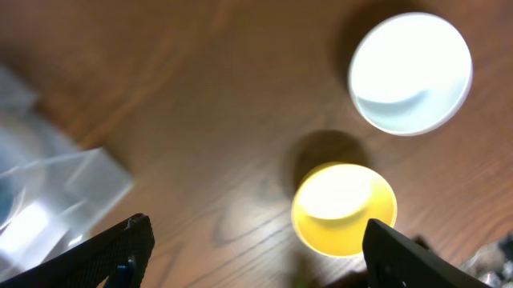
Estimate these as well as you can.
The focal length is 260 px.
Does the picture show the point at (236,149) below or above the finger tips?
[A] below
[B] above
[B]
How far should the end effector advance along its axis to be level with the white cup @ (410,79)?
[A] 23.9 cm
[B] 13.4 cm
[A]
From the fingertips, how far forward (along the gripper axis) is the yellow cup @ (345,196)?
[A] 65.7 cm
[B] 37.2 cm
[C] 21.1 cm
[C]
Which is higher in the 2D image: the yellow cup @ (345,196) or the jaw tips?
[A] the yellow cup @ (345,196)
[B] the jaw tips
[A]
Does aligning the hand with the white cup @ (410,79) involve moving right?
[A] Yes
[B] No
[A]
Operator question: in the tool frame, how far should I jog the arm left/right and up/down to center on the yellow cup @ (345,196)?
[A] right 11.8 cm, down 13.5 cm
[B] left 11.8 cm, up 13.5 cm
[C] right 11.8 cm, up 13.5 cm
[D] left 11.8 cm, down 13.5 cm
[A]
